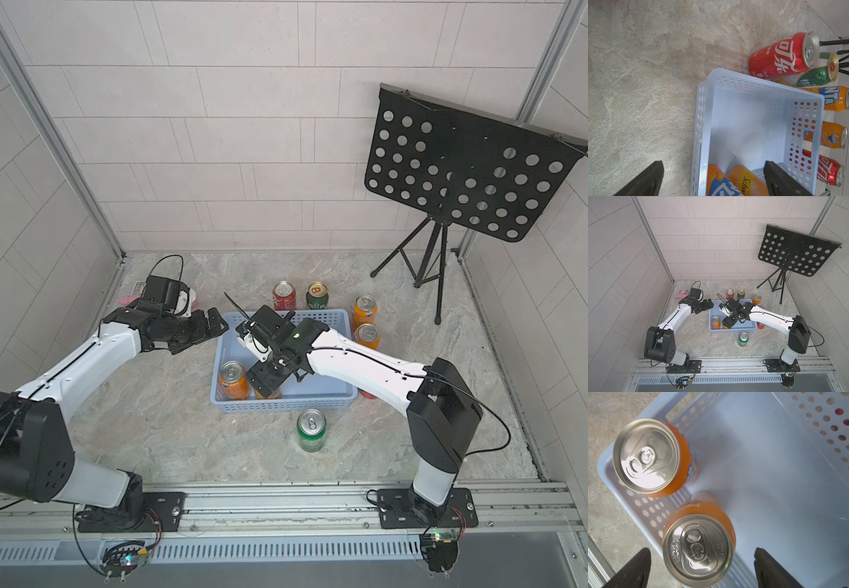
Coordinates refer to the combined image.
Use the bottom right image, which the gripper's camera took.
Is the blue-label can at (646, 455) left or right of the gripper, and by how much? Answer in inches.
left by 1.8 inches
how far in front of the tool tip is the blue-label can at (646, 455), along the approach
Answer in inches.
1.4 inches
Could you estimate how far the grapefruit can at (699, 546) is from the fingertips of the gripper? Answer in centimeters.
0.6 centimeters
